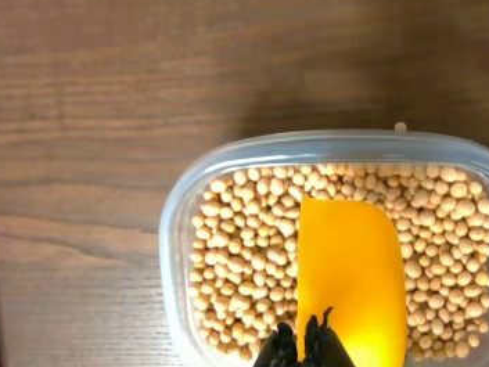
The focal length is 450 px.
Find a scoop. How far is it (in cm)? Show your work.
Pixel: (351, 276)
Opposite edges: (298, 297), (403, 297)
Size in pixels = 403 - 298 = 105 px
Physical size ≈ 3.1 cm
Distance = focal length × physical size / size in pixels = 450 × 3.1 / 105 = 13.3 cm
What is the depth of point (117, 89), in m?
0.257
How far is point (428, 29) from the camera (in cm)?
23.5
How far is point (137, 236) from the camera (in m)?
0.274
